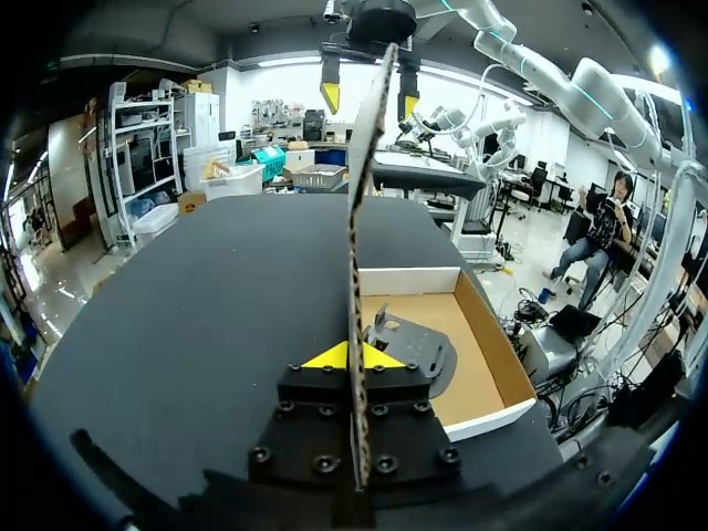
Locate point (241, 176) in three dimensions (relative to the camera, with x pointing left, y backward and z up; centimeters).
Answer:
(61.3, -109.2, 44.9)

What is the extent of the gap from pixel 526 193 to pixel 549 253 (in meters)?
1.924

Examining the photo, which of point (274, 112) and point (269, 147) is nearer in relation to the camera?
point (269, 147)

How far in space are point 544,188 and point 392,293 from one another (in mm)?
6241

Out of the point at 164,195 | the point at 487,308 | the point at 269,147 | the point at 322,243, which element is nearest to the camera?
the point at 487,308

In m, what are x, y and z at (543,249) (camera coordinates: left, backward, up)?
(-2.435, -2.306, 0.135)

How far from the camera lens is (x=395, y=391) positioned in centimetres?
7.2

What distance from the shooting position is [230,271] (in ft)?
1.028

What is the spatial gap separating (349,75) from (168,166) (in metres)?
3.763

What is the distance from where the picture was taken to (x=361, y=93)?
3861 millimetres

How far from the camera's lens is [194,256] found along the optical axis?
13.61 inches

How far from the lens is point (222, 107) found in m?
3.408

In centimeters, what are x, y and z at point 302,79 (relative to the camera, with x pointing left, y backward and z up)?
(111.1, -370.4, 377.4)

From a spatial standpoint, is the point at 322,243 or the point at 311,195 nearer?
the point at 322,243

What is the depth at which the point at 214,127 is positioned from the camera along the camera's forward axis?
331.3 centimetres

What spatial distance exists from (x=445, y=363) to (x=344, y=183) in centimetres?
132.0

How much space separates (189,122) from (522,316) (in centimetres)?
498.9

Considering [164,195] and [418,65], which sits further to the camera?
[164,195]

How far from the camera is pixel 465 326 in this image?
0.731ft

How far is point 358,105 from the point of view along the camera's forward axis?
4002 mm

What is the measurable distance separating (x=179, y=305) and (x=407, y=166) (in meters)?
1.390

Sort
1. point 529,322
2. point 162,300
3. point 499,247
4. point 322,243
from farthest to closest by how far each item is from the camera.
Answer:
point 499,247
point 529,322
point 322,243
point 162,300

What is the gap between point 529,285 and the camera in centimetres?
163.9
